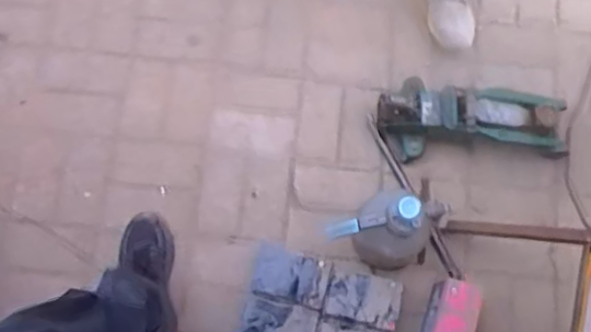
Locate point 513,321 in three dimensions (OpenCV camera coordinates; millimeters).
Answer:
(448, 319, 1342)

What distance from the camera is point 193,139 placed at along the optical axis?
4.859ft

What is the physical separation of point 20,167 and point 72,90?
208 mm

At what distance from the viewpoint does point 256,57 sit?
1.528m

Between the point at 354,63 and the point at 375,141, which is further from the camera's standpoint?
the point at 354,63

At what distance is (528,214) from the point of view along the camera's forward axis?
54.42 inches

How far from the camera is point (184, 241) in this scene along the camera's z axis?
1.463m

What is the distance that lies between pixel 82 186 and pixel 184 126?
244mm

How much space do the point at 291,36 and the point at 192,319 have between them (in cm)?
65.9

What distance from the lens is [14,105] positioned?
1.550 meters

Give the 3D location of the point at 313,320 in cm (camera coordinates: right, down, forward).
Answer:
(3.7, 29.5, 129.4)

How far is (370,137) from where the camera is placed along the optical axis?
1.456 metres

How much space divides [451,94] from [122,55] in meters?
0.744

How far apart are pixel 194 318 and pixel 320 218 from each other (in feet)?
1.073

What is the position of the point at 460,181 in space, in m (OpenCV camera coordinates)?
(0.368, 0.035, 1.455)

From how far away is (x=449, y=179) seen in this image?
1.462 meters

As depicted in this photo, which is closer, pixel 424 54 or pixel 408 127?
pixel 408 127

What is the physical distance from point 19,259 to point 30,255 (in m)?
0.021

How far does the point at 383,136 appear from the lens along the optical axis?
140.2 centimetres

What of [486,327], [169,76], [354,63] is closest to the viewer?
[486,327]

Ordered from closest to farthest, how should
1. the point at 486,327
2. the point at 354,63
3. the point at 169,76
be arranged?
1. the point at 486,327
2. the point at 169,76
3. the point at 354,63

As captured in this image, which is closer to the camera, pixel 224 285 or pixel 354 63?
pixel 224 285

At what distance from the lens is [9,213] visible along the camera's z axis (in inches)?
56.88
